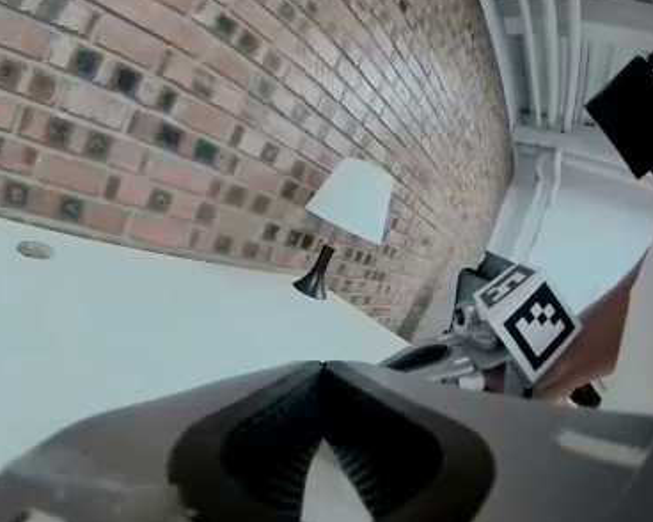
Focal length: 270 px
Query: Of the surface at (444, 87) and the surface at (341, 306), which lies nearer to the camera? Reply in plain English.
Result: Of the two, the surface at (444, 87) and the surface at (341, 306), the one nearest the camera is the surface at (341, 306).
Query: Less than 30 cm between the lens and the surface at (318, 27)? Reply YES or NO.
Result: NO
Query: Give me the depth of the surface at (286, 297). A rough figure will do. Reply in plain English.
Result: From the look of it, the surface at (286, 297) is 62 cm from the camera.
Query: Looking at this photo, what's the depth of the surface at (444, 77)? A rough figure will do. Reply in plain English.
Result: Relative to the camera, the surface at (444, 77) sits at a depth of 93 cm.
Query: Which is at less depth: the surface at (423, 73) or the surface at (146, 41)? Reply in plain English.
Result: In the depth comparison of the surface at (423, 73) and the surface at (146, 41), the closer one is the surface at (146, 41).
